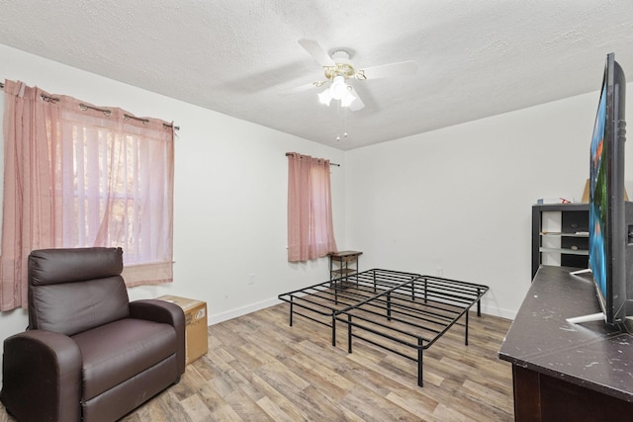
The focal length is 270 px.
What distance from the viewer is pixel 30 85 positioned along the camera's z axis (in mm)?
1939

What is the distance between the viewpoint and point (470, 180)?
335cm

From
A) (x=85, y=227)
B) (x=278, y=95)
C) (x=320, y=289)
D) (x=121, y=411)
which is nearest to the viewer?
(x=121, y=411)

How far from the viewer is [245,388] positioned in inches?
73.6

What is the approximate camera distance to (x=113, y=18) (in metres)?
1.58

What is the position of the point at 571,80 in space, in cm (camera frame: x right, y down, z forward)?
(220, -113, 230)

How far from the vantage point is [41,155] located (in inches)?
75.3

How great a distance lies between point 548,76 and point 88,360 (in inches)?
150

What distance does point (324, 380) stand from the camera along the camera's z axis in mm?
1944

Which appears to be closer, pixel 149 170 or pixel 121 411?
pixel 121 411

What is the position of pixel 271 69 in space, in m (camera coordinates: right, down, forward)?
(-0.36, -1.12, 2.11)

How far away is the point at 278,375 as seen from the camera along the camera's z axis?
6.63ft

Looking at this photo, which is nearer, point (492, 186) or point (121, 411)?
point (121, 411)

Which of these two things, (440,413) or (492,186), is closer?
(440,413)

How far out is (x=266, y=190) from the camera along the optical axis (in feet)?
11.6

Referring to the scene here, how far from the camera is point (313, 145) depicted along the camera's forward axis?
420cm

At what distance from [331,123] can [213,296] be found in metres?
2.50

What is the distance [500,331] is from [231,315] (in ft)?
9.45

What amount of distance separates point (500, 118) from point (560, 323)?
2.94m

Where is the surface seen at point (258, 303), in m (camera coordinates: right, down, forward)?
(-0.73, 1.18, 3.38)

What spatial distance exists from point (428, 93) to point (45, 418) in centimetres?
349

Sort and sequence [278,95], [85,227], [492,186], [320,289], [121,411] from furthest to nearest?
[320,289], [492,186], [278,95], [85,227], [121,411]

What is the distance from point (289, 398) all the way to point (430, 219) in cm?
283
